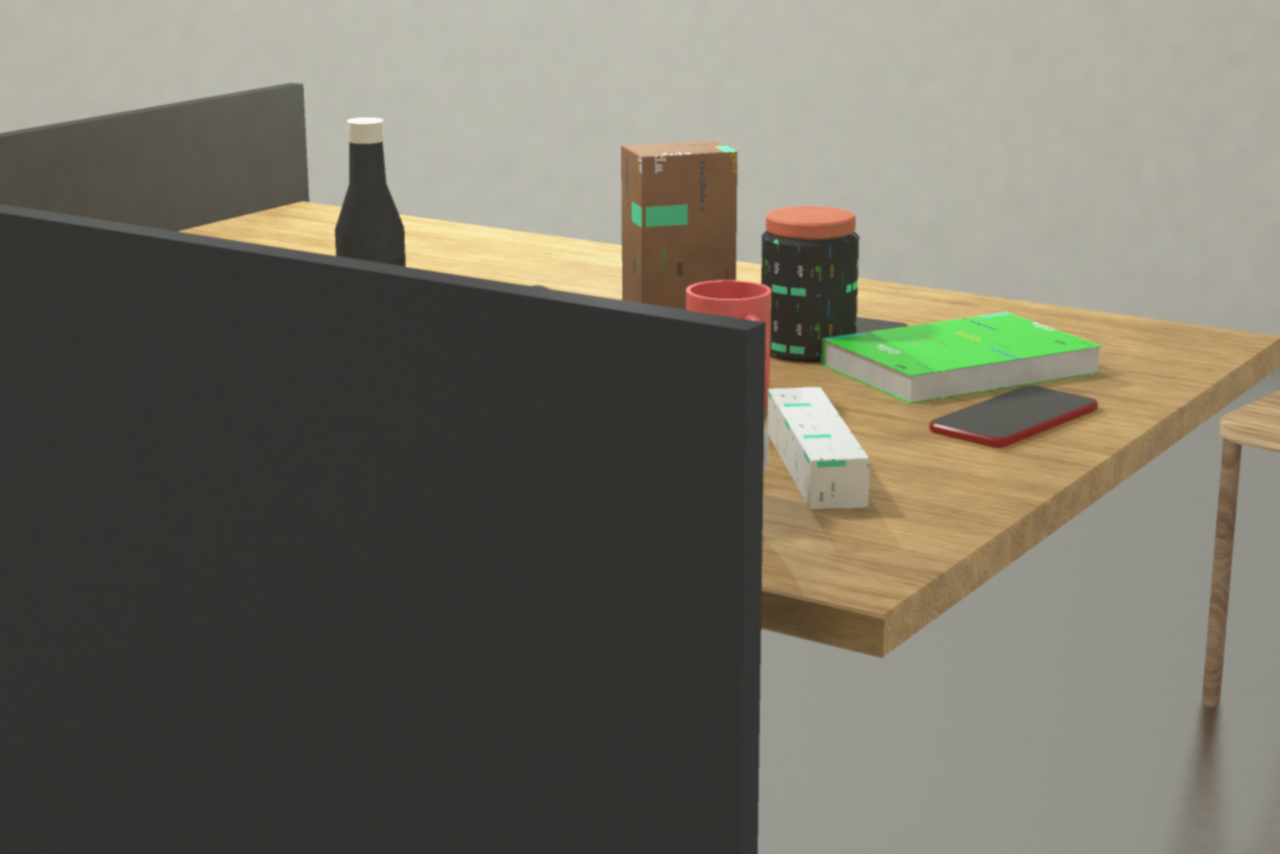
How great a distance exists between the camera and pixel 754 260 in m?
5.037

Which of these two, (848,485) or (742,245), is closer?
(848,485)

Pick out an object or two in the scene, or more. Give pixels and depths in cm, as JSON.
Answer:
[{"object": "book", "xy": [960, 357], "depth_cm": 183.0}, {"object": "phone", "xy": [1013, 416], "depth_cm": 172.0}]

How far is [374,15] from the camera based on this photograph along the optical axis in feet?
15.839

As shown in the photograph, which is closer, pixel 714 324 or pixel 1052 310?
pixel 714 324

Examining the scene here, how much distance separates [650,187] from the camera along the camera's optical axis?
77.63 inches

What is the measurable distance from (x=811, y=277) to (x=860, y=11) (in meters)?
3.127

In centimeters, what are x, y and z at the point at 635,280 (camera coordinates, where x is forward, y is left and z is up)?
(201.5, 0.4, 14.0)

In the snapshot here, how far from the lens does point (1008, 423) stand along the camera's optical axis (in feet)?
5.582

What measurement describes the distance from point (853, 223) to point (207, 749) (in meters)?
0.782

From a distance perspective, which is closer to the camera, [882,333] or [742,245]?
[882,333]

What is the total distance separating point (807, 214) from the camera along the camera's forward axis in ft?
6.259

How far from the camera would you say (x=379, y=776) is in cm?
134.6

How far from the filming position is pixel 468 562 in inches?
49.48

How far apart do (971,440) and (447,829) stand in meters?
0.577

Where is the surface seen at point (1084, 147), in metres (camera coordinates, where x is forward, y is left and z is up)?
(4.992, -1.054, 0.663)

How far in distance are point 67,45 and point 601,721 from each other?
155.58 inches

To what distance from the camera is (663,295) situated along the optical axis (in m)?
2.006
